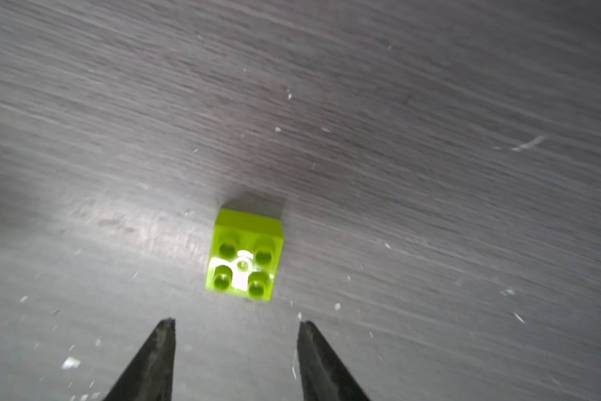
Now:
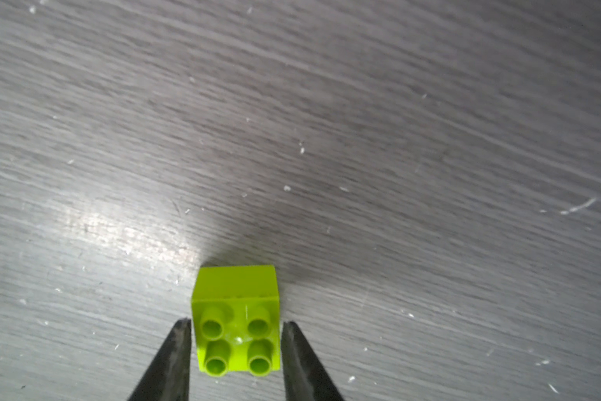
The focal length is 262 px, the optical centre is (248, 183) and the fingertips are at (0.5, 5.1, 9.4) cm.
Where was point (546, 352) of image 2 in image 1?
[509, 281]
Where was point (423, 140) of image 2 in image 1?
[391, 85]
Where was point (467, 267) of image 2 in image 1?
[434, 200]
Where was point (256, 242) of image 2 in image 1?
[253, 178]
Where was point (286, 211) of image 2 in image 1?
[277, 150]
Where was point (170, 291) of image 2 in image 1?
[181, 222]
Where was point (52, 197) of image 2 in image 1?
[86, 139]
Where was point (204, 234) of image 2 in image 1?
[209, 171]
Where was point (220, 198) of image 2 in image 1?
[222, 139]
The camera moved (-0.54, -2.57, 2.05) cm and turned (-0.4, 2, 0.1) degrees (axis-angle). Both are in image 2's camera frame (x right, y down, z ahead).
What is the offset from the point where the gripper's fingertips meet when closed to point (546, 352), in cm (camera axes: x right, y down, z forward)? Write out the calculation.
In image 1: (509, 281)
Lens distortion: small
Corrected for the turn = (509, 281) rotated by (0.4, -2, -0.1) degrees = (491, 275)
Parallax in y = 275 − 352 = -77 px
Pixels from centre = 275 − 183 = 92 px
Depth = (focal length × move down − pixels from centre × move ahead) / parallax = (262 × (-2.57) − 92 × 2.05) / (-77) = (-673.34 − 188.6) / (-77) = -861.94 / (-77) = 11.2 cm
Right of the camera ≈ 12.8 cm
Down from the camera ≈ 6.7 cm
From the fingertips = (right, down, depth) − fingertips = (12.8, 6.7, 11.2) − (0.5, 5.1, 9.4) = (12.3, 1.6, 1.8) cm
Is that point where the fingertips would close? no
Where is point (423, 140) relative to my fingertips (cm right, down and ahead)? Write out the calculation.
In image 1: (391, 85)
Lens distortion: small, but non-square pixels can throw off triangulation
Estimated depth ≈ 9.4 cm
Right of the camera = (x − centre x) × depth / focal length = (423 − 248) × 9.4 / 262 = 6.3 cm
Down from the camera = (y − centre y) × depth / focal length = (140 − 183) × 9.4 / 262 = -1.5 cm
From the fingertips = (right, down, depth) − fingertips = (6.3, -1.5, 9.4) − (0.5, 5.1, 9.4) = (5.8, -6.6, 0.0) cm
Is that point where the fingertips would close? no
